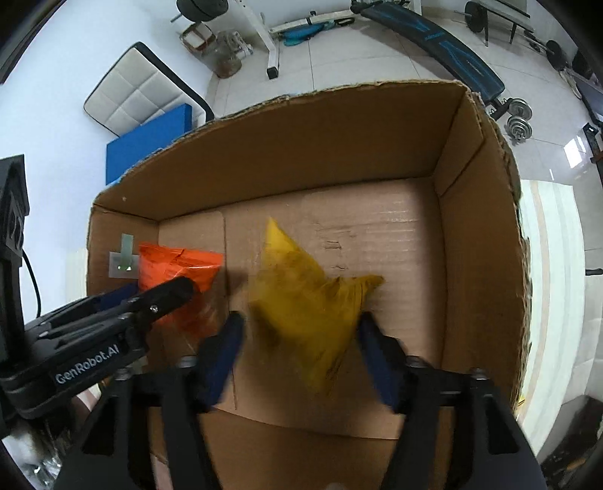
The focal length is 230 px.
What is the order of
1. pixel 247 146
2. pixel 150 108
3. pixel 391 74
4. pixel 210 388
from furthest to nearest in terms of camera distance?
pixel 391 74
pixel 150 108
pixel 247 146
pixel 210 388

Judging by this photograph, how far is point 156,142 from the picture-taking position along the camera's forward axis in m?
0.616

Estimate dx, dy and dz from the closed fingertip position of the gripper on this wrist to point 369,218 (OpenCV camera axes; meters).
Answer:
(0.056, -0.067, 0.054)

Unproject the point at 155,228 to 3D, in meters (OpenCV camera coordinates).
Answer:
(-0.193, -0.037, 0.268)

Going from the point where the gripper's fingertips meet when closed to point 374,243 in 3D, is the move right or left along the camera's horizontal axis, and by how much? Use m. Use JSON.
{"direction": "right", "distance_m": 0.059}

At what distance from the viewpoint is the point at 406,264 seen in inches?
6.73

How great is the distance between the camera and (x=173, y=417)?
1.92 inches

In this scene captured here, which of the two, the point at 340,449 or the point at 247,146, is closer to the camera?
the point at 247,146

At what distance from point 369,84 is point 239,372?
0.258 m

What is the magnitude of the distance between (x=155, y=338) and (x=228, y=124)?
0.907 feet

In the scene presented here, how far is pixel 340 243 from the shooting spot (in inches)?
7.50

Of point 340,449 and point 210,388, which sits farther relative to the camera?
point 340,449

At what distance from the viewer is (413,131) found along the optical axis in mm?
108

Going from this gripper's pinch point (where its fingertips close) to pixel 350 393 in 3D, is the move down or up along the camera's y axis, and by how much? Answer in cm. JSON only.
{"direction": "down", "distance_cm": 8.5}

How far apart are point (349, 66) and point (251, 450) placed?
154.4cm

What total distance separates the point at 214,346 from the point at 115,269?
0.220 m

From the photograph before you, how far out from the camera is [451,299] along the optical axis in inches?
5.60

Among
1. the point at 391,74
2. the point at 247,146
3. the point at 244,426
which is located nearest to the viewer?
the point at 247,146

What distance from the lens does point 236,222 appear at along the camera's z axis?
229 millimetres

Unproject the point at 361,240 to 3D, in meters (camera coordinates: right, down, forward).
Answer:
(0.051, -0.013, 0.185)

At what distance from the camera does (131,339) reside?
0.073 meters

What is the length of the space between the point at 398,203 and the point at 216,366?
0.171 metres

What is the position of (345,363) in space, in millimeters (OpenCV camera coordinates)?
(40, 92, 183)

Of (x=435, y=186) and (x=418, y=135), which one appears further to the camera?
(x=435, y=186)

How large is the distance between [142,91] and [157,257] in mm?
834

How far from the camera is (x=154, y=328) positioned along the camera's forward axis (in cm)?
25.2

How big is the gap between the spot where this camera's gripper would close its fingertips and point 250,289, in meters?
0.102
